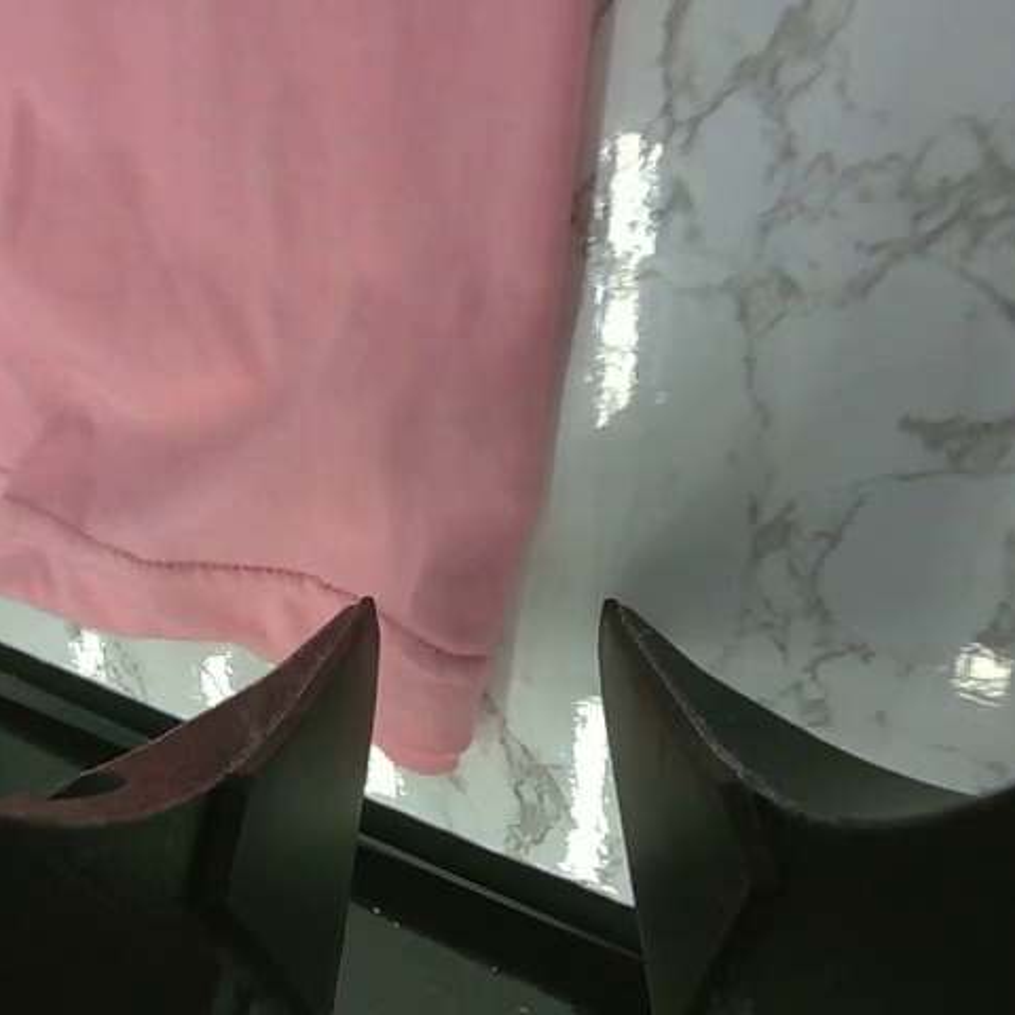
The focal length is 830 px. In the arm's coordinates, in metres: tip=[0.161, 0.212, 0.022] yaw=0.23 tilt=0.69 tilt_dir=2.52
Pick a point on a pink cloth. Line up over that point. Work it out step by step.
Pink cloth: pixel (210, 269)
Going straight down, the gripper lands at: (516, 599)
Gap right in the image ≈ -0.067 m
Gap up in the image ≈ 0.059 m
Image right, in the arm's axes = (cos(yaw), sin(yaw)) = (cos(0.23), sin(0.23)) = (0.974, 0.228)
Image up, in the arm's axes = (-sin(yaw), cos(yaw)) = (-0.228, 0.974)
Move = gap right × image right + gap up × image up = -0.067 × (0.974, 0.228) + 0.059 × (-0.228, 0.974) = (-0.079, 0.042) m
Target = tip + move = (0.161, 0.212) + (-0.079, 0.042) = (0.082, 0.254) m
Length of the move = √((-0.079)² + 0.042²) = 0.089 m
Lined up to begin with (within 0.02 m)? 0.089 ≥ 0.02, so no
